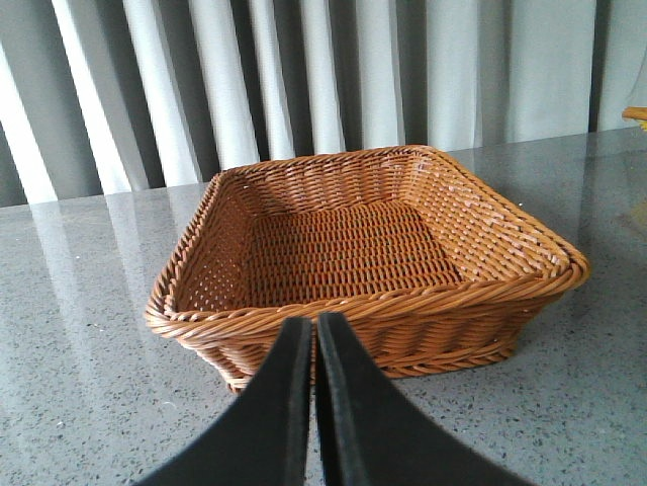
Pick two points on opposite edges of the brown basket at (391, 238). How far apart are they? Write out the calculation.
Physical span ≈ 23.8 cm
Opposite edges: (154, 288), (568, 243)
Span in the image = sqrt((568 - 154)^2 + (288 - 243)^2) = 416 px
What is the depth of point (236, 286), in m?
0.387
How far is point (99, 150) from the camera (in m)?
0.750
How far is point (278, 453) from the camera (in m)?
0.063
